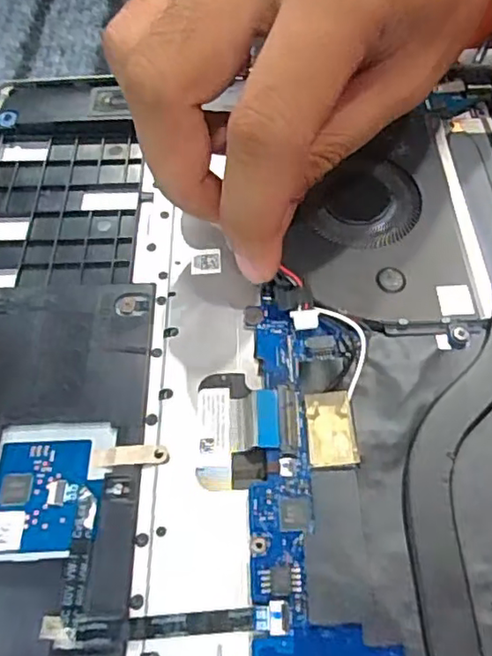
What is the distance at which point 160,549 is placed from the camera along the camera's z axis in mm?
155

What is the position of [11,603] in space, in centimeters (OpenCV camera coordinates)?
(-5.3, 6.1, 15.2)

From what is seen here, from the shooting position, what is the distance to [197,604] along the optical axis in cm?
14.9

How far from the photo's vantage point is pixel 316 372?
6.71 inches

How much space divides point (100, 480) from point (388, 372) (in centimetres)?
8.2

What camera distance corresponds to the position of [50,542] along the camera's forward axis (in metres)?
0.16

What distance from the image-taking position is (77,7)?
0.891 ft

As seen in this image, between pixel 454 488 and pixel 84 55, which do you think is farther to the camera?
pixel 84 55

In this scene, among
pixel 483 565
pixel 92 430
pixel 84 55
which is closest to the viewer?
pixel 483 565

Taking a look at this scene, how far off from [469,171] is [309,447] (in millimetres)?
116

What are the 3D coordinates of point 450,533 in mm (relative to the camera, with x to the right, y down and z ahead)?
(50, 48, 151)

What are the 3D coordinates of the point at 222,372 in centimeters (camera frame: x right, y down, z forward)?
(-0.6, 1.1, 17.4)

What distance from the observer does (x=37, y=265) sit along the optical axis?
0.637 feet

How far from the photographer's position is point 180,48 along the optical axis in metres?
0.13

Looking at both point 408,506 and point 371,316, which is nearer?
point 408,506

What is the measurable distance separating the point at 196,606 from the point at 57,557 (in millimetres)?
36

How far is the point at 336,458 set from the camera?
158 millimetres

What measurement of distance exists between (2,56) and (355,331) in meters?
0.21

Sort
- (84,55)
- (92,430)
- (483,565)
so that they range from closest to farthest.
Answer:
1. (483,565)
2. (92,430)
3. (84,55)

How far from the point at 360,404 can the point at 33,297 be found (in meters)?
0.10

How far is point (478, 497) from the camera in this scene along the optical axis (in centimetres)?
15.4

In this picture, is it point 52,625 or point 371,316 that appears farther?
point 371,316

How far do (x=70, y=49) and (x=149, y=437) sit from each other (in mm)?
189
